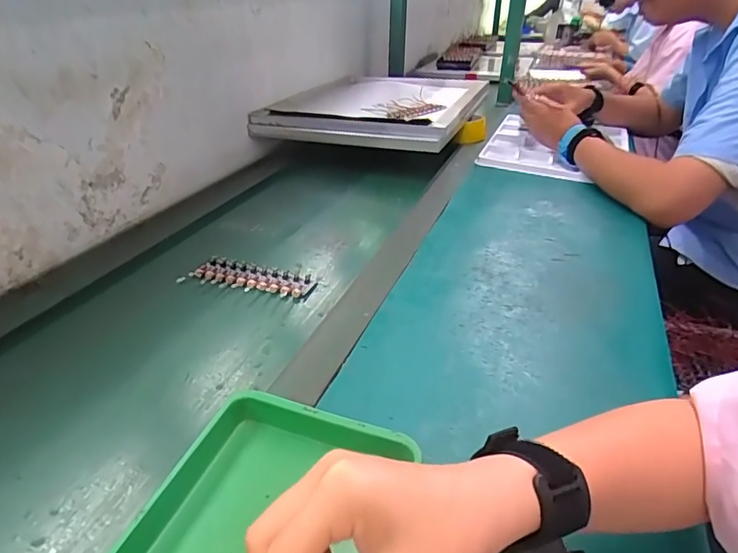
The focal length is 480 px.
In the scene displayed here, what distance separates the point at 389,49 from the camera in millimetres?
1873

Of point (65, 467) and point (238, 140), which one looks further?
point (238, 140)

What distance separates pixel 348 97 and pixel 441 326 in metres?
0.85

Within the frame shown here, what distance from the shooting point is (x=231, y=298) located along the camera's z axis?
59.0cm

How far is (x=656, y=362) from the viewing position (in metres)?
0.48

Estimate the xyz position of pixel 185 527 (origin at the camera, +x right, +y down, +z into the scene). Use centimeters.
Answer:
(-12.3, 16.8, 32.2)

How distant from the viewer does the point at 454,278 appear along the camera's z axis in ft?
2.02

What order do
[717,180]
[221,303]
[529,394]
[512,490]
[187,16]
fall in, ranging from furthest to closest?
1. [187,16]
2. [717,180]
3. [221,303]
4. [529,394]
5. [512,490]

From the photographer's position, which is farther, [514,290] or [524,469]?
[514,290]

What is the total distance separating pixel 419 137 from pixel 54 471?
29.38 inches

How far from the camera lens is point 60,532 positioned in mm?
338

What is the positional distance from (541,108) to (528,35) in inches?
64.73

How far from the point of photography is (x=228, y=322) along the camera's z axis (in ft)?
1.81

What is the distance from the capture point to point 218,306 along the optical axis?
0.58 m

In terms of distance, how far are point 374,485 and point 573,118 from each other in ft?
3.31

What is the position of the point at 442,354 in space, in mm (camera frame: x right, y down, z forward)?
(75, 80, 490)

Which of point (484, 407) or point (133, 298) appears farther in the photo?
point (133, 298)

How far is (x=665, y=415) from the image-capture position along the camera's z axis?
0.30 meters

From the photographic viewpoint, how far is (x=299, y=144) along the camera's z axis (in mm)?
1008

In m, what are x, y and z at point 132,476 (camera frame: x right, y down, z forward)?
(-0.184, 0.156, 0.375)

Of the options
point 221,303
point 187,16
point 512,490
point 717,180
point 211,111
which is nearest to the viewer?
point 512,490

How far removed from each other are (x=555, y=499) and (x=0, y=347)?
54.5 centimetres

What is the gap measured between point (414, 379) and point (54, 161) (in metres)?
0.56
